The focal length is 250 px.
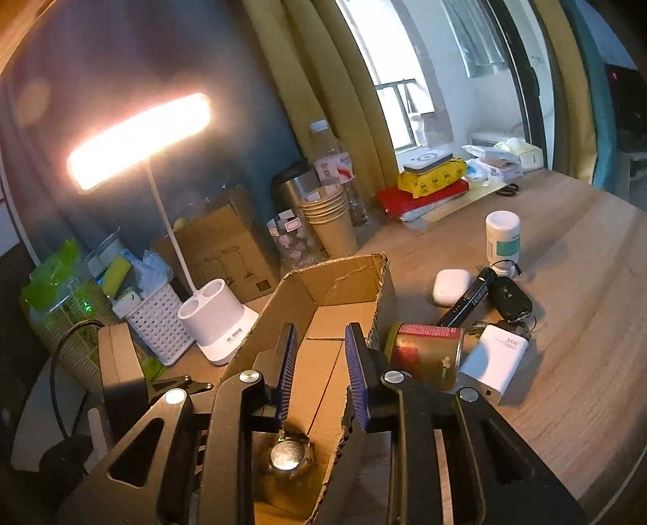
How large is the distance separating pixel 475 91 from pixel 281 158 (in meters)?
2.493

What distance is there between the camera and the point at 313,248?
16.09 inches

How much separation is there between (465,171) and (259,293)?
45.5cm

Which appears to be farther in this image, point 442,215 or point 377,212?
point 377,212

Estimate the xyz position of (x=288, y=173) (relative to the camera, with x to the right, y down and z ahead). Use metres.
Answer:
(-0.054, -0.156, 0.410)

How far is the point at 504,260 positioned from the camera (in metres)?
0.222

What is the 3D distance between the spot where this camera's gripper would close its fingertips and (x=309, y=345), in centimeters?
17.1

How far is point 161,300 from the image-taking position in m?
0.330

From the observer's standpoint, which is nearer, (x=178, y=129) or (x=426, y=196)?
(x=178, y=129)

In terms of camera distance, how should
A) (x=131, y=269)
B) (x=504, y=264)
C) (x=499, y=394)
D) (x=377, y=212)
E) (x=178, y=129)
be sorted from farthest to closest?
(x=377, y=212), (x=131, y=269), (x=504, y=264), (x=178, y=129), (x=499, y=394)

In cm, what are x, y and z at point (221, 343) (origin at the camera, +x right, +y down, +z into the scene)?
(-14.3, 11.6, 33.4)

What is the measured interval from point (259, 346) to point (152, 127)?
0.245 m

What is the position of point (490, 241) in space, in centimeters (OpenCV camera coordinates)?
(19.1, -2.5, 23.1)

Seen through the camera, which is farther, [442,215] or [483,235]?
[442,215]

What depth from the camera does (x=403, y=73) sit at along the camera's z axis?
1.709 meters

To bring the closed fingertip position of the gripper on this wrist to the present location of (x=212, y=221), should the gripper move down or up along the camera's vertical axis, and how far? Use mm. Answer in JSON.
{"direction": "up", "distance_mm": 98}

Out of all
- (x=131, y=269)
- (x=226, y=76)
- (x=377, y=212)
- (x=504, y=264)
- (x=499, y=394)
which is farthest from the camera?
(x=377, y=212)

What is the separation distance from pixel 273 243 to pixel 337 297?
222mm

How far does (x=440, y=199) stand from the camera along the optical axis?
0.423 meters

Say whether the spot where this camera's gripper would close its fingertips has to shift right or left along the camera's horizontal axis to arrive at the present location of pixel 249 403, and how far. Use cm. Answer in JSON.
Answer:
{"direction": "left", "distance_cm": 2.4}

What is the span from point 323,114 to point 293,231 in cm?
23.6

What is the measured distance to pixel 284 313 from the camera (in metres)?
0.288

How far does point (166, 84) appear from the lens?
1.008ft

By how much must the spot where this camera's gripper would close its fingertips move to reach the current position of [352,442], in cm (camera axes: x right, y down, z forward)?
(2.0, 7.9, 0.2)

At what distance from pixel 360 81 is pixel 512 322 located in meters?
0.460

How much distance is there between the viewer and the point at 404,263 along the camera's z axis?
353 millimetres

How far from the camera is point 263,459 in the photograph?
171 mm
